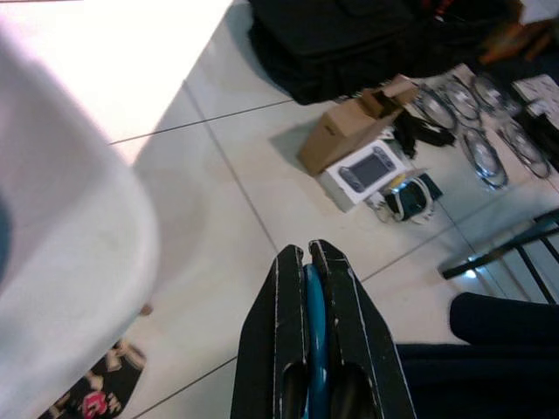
depth at the spot at pixel column 127, row 311 - 35 centimetres
the spot at pixel column 100, row 291 behind the spot at pixel column 356, row 376 (depth) - 28 centimetres
distance between the spot at pixel column 127, row 311 and the spot at pixel column 271, row 286 - 32 centimetres
the spot at pixel column 366, row 300 vs the spot at pixel column 422, row 282 nearer camera - The spot at pixel column 366, row 300
the spot at pixel column 356, row 376 to the spot at pixel column 382, row 198 dist - 95 centimetres
farther object (the spot at pixel column 271, row 286 | the spot at pixel column 382, row 198) - The spot at pixel column 382, row 198
